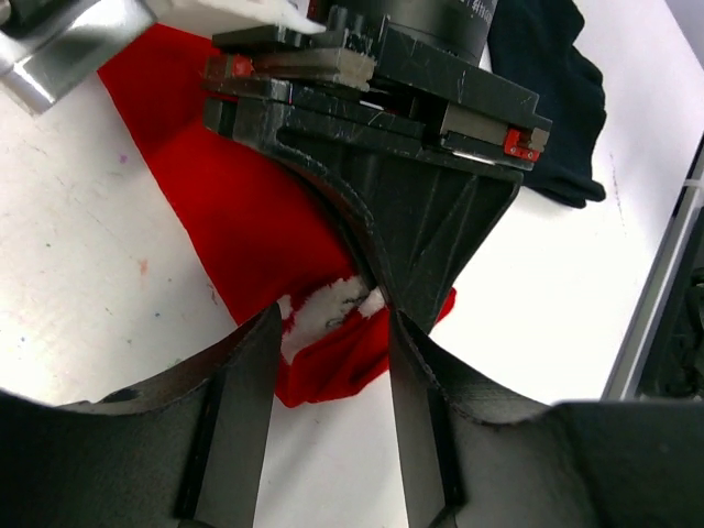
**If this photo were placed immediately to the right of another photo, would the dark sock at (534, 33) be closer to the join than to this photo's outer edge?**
no

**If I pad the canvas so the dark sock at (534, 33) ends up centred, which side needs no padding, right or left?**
left

